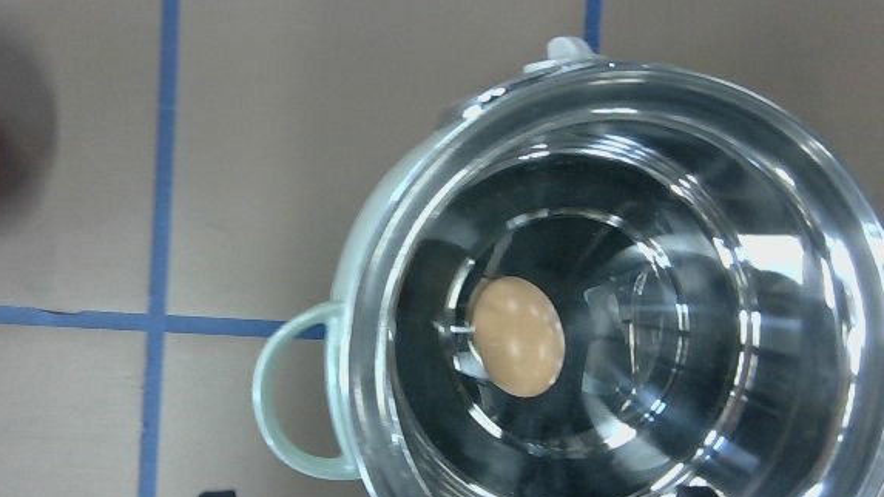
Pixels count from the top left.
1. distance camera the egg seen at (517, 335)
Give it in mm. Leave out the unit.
335
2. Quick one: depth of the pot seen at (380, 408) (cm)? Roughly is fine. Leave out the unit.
28
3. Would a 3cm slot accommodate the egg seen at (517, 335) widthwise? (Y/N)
N
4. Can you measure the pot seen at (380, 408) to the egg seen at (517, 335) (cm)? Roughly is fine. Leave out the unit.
9
